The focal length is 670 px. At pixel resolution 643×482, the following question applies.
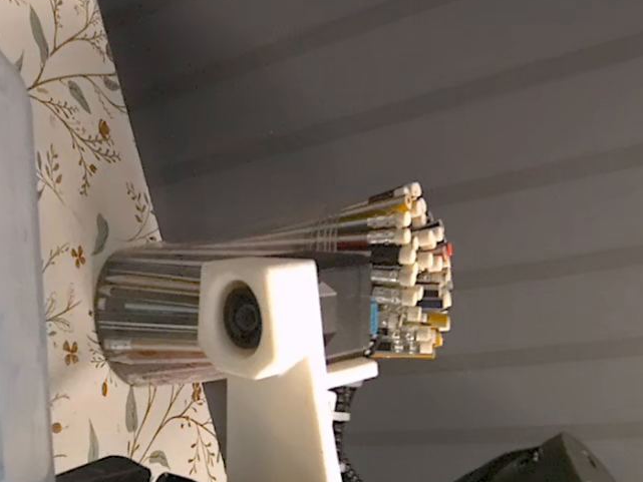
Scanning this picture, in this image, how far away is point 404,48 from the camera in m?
0.476

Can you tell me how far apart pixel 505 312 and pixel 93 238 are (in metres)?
0.282

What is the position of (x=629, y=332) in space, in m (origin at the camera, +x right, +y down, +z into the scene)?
(0.190, 0.060, 0.483)

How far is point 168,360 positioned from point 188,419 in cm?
10.3

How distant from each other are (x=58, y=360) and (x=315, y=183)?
0.231 meters

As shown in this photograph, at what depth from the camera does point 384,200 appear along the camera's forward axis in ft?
1.171

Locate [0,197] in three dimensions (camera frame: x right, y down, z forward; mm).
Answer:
(-60, -8, 121)

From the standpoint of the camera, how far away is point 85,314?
37.7 cm

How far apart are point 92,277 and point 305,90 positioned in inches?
7.70

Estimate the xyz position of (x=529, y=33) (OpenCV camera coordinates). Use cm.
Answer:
(11.3, -10.8, 45.9)

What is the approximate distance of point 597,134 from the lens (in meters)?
0.462

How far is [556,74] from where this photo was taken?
0.460 meters

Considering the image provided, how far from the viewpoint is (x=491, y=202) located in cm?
48.5

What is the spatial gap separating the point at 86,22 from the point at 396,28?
7.67 inches

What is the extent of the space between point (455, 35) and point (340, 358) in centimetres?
31.1

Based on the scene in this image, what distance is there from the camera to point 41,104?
37.3cm

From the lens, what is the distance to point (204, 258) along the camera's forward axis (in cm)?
38.5

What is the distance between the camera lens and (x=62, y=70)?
0.397 meters
